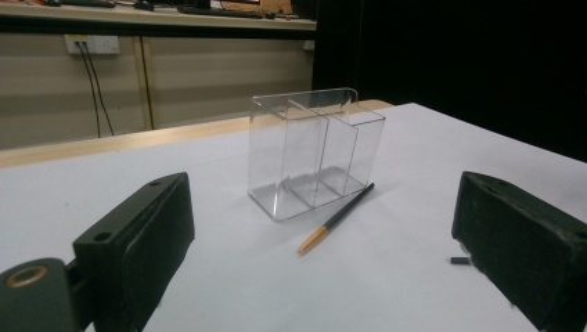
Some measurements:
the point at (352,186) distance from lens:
32 cm
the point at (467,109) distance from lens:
120 cm
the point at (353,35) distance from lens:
148 cm
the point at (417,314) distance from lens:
21 cm
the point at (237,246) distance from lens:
25 cm
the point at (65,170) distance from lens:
31 cm
